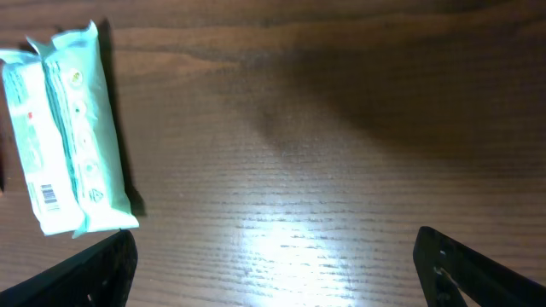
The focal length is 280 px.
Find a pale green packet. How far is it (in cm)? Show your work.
Position in the image: (54, 80)
Edges: (48, 45), (87, 231)
Apparent span = √((87 − 48)² + (231 − 45)²) = 190 px
Real span ≈ 12.7 cm
Distance from the camera = focal length × real span ÷ apparent span = 280 × 12.7 ÷ 190 = 18.7 cm
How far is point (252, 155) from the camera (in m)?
0.166
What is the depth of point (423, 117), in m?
0.141
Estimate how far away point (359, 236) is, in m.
0.155
